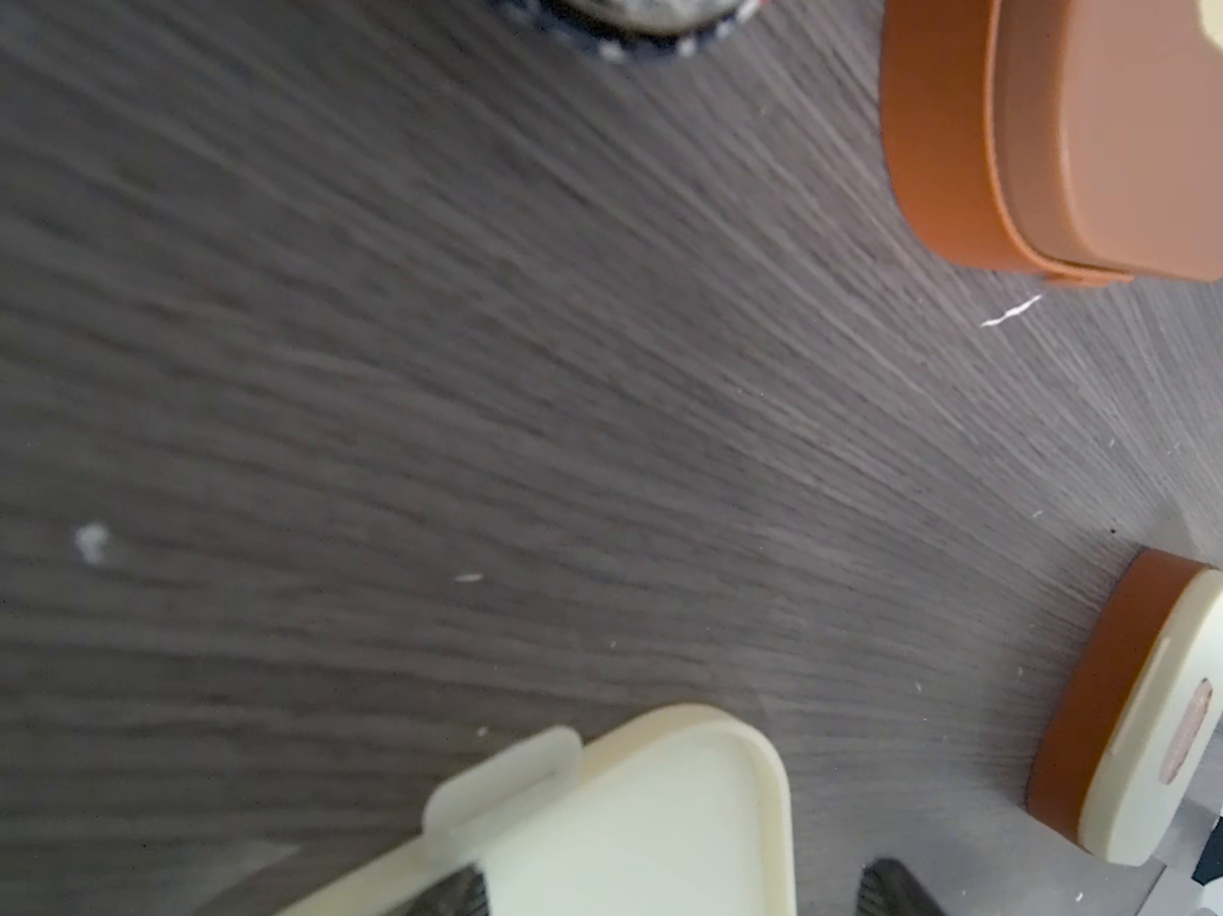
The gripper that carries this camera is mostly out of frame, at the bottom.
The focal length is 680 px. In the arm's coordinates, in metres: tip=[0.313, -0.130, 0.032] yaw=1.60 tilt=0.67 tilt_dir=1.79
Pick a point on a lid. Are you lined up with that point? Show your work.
Lid: pixel (623, 838)
Spot straight below the gripper: (588, 827)
Gap right in the image ~ 0.007 m
Gap up in the image ~ -0.007 m
Image right, in the arm's axes = (cos(yaw), sin(yaw)) = (cos(1.60), sin(1.60)) = (-0.029, 1.000)
Image up, in the arm's axes = (-sin(yaw), cos(yaw)) = (-1.000, -0.029)
Move = gap right * image right + gap up * image up = 0.007 * (-0.029, 1.000) + (-0.007) * (-1.000, -0.029) = (0.007, 0.007) m
Goal = tip + move = (0.313, -0.130) + (0.007, 0.007) = (0.320, -0.123) m
Distance to move = sqrt(0.007**2 + 0.007**2) = 0.010 m
Lined up (within 0.02 m)? 0.010 < 0.02, so yes
